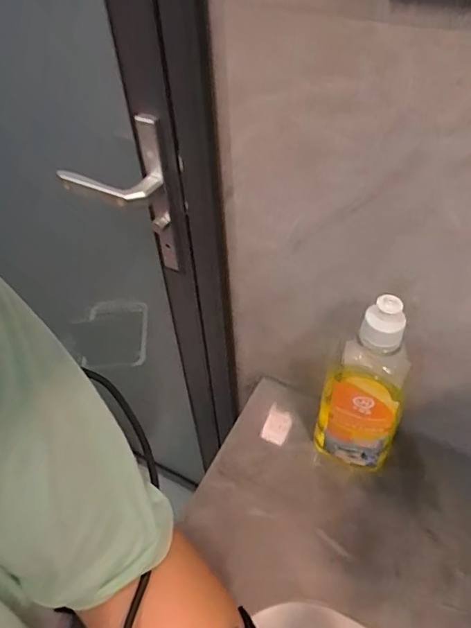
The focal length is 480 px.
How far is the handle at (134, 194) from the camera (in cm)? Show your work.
Edges: (56, 171), (179, 269)
Actual size ≈ 18.1 cm
Apparent size = √((179 − 56)² + (269 − 171)²) = 157 px
Distance from the camera = focal length × actual size / apparent size = 480 × 18.1 / 157 = 55.3 cm
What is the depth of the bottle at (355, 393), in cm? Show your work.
Edges: (389, 294), (345, 464)
Actual size ≈ 15.5 cm
Apparent size = √((389 − 345)² + (464 − 294)²) = 176 px
Distance from the camera = focal length × actual size / apparent size = 480 × 15.5 / 176 = 42.3 cm
